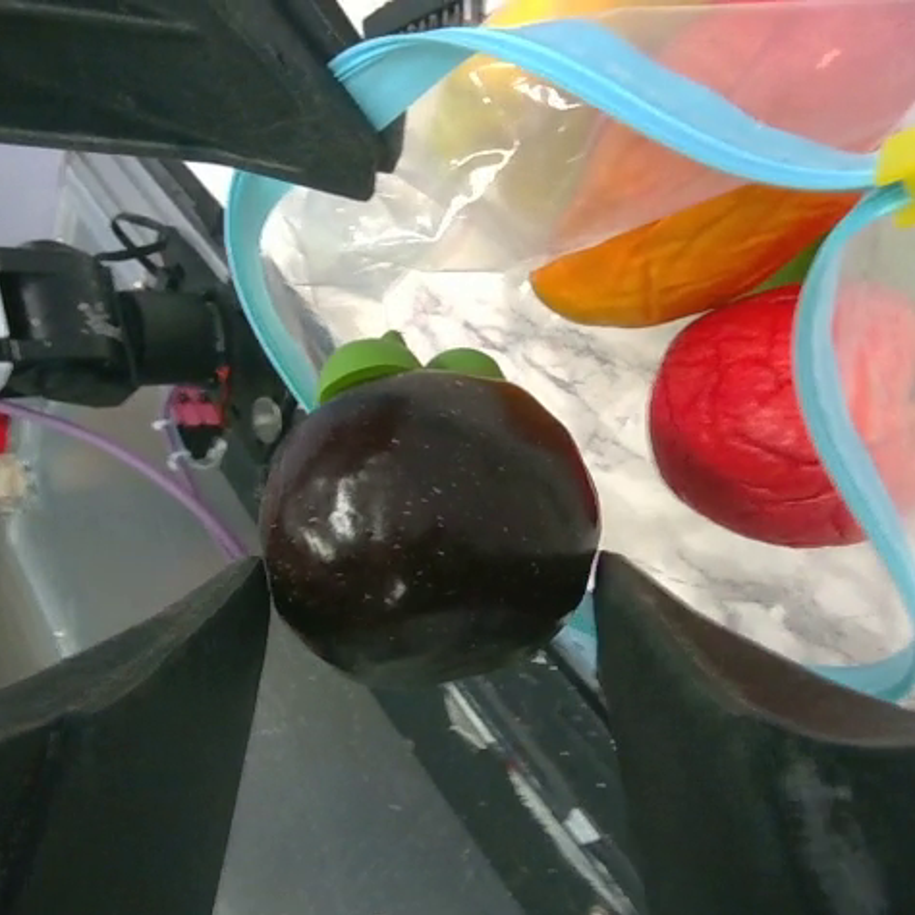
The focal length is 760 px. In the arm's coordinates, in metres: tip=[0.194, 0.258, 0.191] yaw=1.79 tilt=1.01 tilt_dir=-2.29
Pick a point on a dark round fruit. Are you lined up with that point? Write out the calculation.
Dark round fruit: pixel (431, 520)
Going straight down, the gripper lands at: (433, 567)
Offset right in the image ≈ 0.022 m
Offset up in the image ≈ 0.015 m
Image right, in the arm's axes = (cos(yaw), sin(yaw)) = (cos(1.79), sin(1.79)) = (-0.217, 0.976)
Image up, in the arm's axes = (-sin(yaw), cos(yaw)) = (-0.976, -0.217)
Move = offset right × image right + offset up × image up = 0.022 × (-0.217, 0.976) + 0.015 × (-0.976, -0.217) = (-0.019, 0.018) m
Goal = tip + move = (0.194, 0.258) + (-0.019, 0.018) = (0.175, 0.276) m
Distance to move = √((-0.019)² + 0.018²) = 0.026 m
Lined up (within 0.02 m)? 0.026 ≥ 0.02, so no
